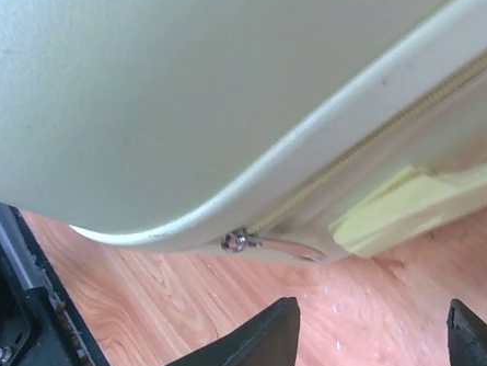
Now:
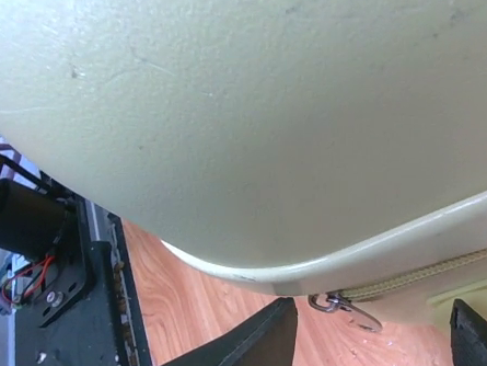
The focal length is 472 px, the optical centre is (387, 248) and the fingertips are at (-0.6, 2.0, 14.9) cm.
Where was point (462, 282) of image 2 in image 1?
[348, 201]
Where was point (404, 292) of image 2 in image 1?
[299, 216]
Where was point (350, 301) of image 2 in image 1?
[256, 236]
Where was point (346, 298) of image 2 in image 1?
[251, 234]
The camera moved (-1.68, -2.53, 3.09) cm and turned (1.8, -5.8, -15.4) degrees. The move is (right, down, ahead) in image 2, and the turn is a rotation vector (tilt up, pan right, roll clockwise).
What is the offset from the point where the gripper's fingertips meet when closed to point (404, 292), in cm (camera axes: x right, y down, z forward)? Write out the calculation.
Same point in image 1: (299, 216)
Lens distortion: small
With the camera's turn undone = (299, 216) rotated by (-1.8, 5.8, 15.4) degrees = (357, 215)
Parallax in y = 215 - 292 = -77 px
Pixels from centre = 215 - 248 = -33 px
Depth = (focal length * move down - pixels from centre * move ahead) / parallax = (472 * (-2.53) - (-33) * 3.09) / (-77) = (-1194.16 - (-101.97)) / (-77) = -1092.19 / (-77) = 14.2 cm
Right of the camera = (x - centre x) * depth / focal length = (404 - 387) * 14.2 / 472 = 0.5 cm
Down from the camera = (y - centre y) * depth / focal length = (292 - 248) * 14.2 / 472 = 1.3 cm
From the fingertips = (right, down, depth) - fingertips = (0.5, 1.3, 14.2) - (-0.6, 2.0, 14.9) = (1.1, -0.7, -0.7) cm
Between the fingers? yes
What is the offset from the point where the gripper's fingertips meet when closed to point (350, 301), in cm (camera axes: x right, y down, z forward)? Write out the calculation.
Same point in image 1: (256, 236)
Lens distortion: small
With the camera's turn undone = (256, 236) rotated by (-1.8, 5.8, 15.4) degrees = (311, 224)
Parallax in y = 224 - 301 = -77 px
Pixels from centre = 224 - 248 = -24 px
Depth = (focal length * move down - pixels from centre * move ahead) / parallax = (472 * (-2.53) - (-24) * 3.09) / (-77) = (-1194.16 - (-74.16)) / (-77) = -1120 / (-77) = 14.5 cm
Right of the camera = (x - centre x) * depth / focal length = (350 - 387) * 14.5 / 472 = -1.1 cm
Down from the camera = (y - centre y) * depth / focal length = (301 - 248) * 14.5 / 472 = 1.6 cm
From the fingertips = (right, down, depth) - fingertips = (-1.1, 1.6, 14.5) - (-0.6, 2.0, 14.9) = (-0.5, -0.4, -0.4) cm
Between the fingers? yes
